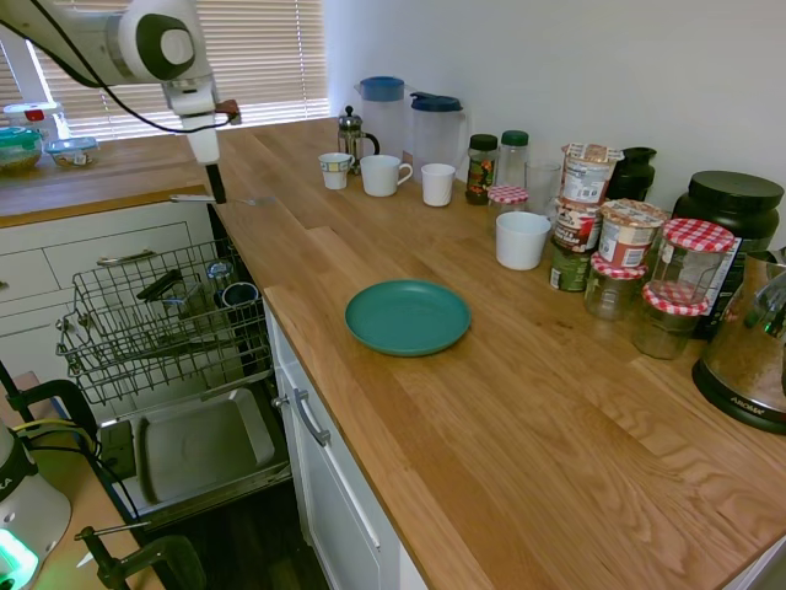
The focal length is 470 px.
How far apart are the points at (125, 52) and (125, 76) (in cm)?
4.2
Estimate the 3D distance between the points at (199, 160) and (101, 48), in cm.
19.0
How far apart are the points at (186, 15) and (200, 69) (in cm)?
7.6
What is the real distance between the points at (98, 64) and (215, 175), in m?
0.24
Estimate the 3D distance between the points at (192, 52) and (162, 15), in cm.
6.1
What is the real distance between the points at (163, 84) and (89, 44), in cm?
11.9
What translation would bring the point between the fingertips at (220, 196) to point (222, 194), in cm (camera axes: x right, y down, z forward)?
0.8, 0.0, -1.0
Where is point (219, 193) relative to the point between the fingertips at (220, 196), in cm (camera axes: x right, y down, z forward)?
0.3, -0.2, -1.4
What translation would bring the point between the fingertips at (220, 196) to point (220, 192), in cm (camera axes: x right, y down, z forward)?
0.5, -0.4, -1.5
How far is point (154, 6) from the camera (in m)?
0.67
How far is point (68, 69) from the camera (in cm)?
67.9
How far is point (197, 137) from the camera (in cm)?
75.3
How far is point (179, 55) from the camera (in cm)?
69.2
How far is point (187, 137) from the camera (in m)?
0.75
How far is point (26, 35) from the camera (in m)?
0.61
